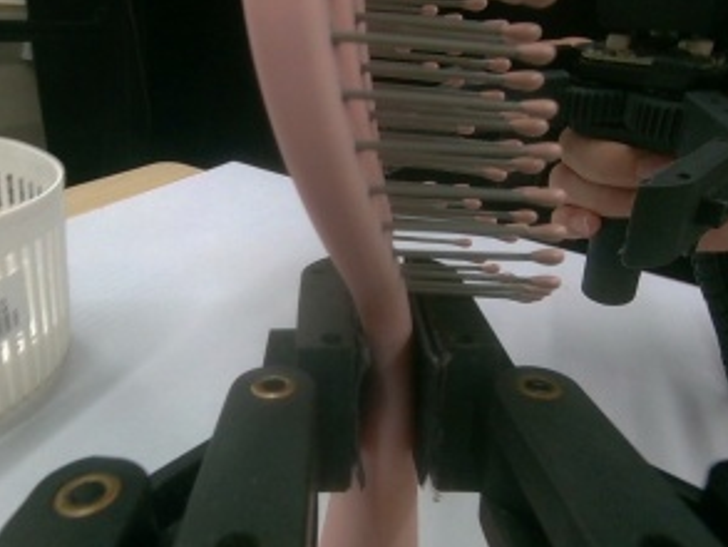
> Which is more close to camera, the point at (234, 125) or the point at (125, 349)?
point at (125, 349)
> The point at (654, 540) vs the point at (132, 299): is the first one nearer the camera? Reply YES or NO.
YES.
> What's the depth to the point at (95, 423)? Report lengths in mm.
244
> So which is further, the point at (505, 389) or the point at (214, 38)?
point at (214, 38)
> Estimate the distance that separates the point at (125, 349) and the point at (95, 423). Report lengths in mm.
58
